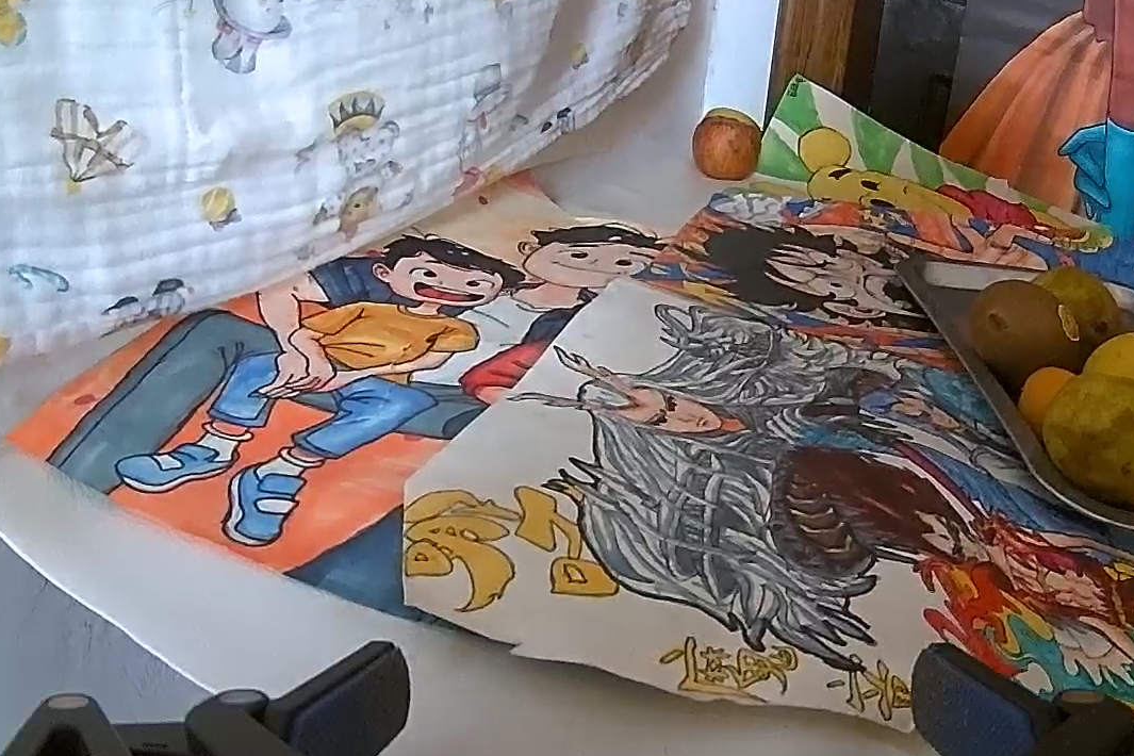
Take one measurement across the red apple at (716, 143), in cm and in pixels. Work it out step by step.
True size ≈ 6.2 cm
Edge pixels: (692, 140), (759, 149)
Apparent size = √((759 − 692)² + (149 − 140)²) = 68 px
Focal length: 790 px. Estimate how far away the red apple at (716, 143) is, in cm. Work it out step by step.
Depth = focal length × true size / apparent size = 790 × 6.2 / 68 = 72.0 cm
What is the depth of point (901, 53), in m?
0.881
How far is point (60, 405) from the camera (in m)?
0.230
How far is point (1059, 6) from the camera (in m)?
0.790
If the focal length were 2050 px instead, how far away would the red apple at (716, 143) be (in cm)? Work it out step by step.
Depth = focal length × true size / apparent size = 2050 × 6.2 / 68 = 186.9 cm
